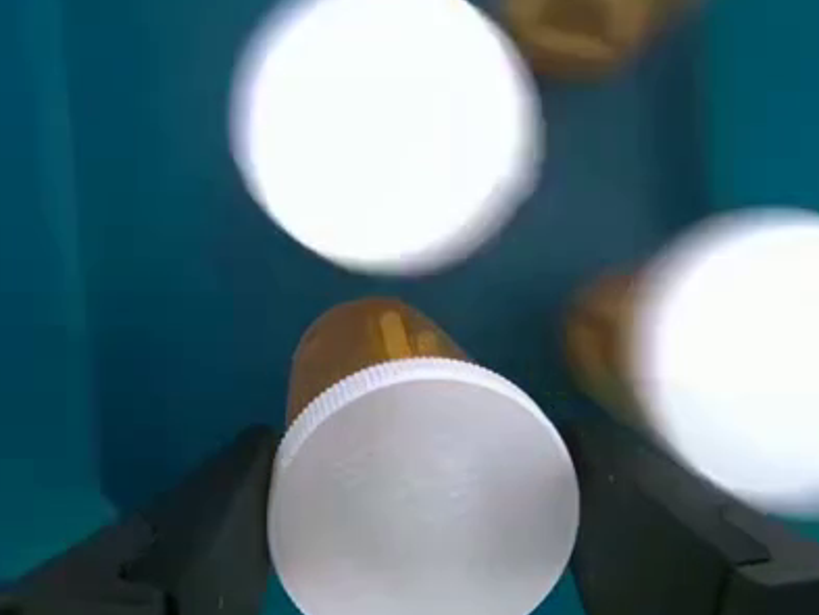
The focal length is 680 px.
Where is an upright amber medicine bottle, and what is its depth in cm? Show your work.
Location: (422, 505)
Edge pixels: (276, 456), (577, 515)
Size in pixels = sqrt((577 - 276)**2 + (515 - 456)**2) = 307 px
Actual size ~ 4.2 cm
Depth = focal length * actual size / size in pixels = 680 * 4.2 / 307 = 9.3 cm
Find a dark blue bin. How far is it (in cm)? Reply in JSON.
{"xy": [146, 272], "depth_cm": 18.1}
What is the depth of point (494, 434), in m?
0.091
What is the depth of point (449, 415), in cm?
9.1
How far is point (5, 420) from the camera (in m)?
0.151
